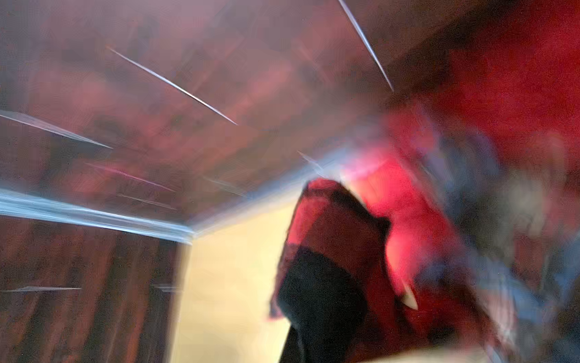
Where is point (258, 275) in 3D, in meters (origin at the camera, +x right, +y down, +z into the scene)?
(-0.079, 0.228, 0.602)

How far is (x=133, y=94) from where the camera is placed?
0.333 meters

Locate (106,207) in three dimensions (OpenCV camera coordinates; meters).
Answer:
(-0.550, 0.074, 0.730)

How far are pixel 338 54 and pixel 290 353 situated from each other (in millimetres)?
282

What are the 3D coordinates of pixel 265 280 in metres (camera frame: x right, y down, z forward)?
(-0.058, 0.233, 0.579)

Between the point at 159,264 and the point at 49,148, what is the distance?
1.718 feet

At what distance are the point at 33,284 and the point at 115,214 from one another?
231 mm

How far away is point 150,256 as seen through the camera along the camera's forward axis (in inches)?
33.08

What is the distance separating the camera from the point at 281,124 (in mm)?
378

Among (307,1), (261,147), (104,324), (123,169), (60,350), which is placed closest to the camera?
(307,1)

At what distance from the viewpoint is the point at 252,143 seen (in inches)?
16.63

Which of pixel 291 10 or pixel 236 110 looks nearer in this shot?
pixel 291 10

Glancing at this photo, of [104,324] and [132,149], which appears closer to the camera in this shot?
[132,149]

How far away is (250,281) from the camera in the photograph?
614 millimetres

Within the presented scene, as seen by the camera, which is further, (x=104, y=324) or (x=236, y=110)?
(x=104, y=324)

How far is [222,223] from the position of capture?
0.795 metres

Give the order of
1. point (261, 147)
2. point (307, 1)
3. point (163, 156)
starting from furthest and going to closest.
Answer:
point (163, 156), point (261, 147), point (307, 1)

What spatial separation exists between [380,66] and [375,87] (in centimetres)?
3.0

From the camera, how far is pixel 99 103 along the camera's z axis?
0.352 metres

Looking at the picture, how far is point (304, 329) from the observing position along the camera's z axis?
3.00 inches

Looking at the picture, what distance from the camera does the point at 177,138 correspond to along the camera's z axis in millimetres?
416

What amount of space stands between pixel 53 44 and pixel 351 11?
329 mm

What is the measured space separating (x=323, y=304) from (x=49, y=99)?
46.3 cm
